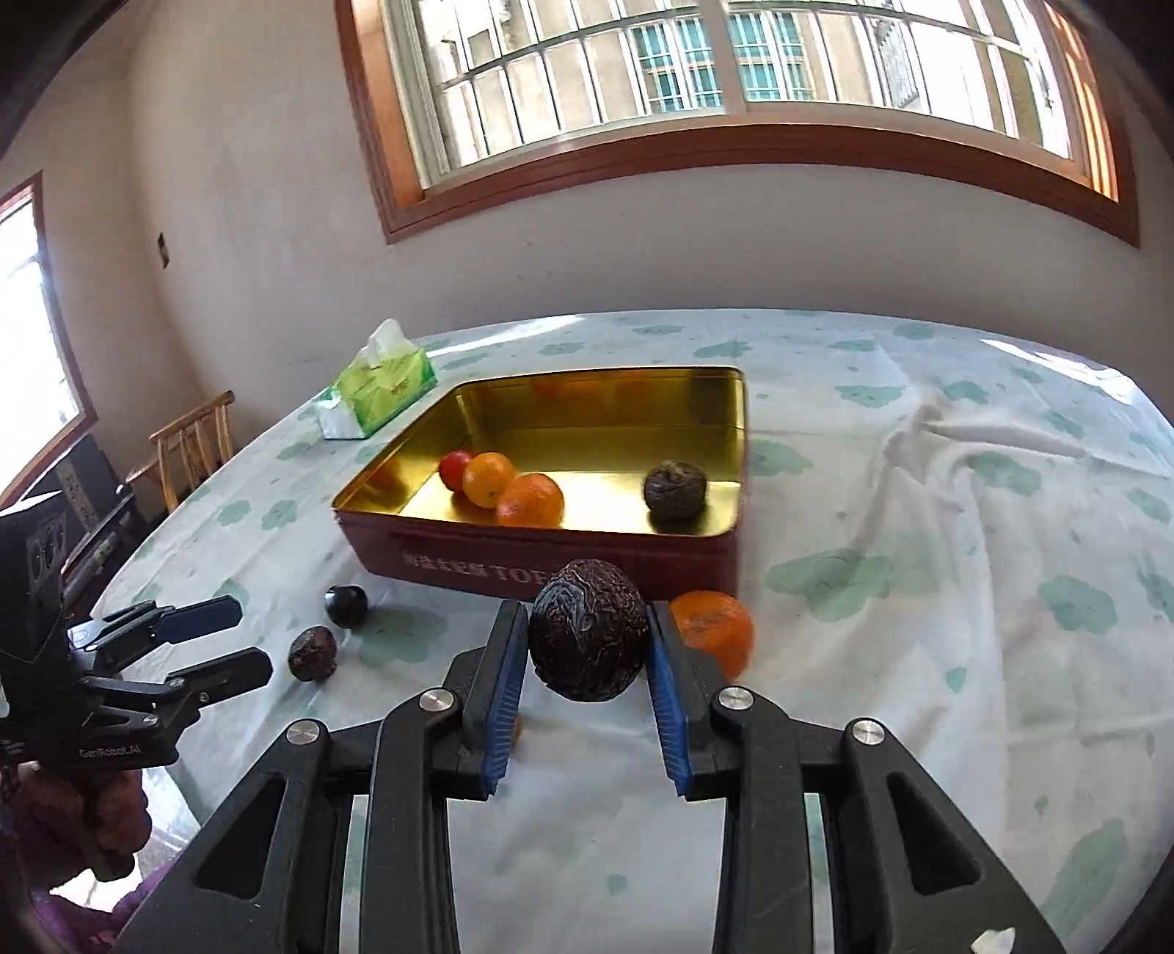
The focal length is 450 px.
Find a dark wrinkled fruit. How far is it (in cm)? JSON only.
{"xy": [588, 624], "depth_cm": 10.3}
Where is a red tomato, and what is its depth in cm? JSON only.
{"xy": [454, 461], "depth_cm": 30.8}
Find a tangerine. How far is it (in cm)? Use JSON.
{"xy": [711, 621], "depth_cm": 16.0}
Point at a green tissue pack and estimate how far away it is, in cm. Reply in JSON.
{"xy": [389, 376], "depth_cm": 47.1}
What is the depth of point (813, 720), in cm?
14.2
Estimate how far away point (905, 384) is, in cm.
31.0
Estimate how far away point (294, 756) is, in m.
0.054
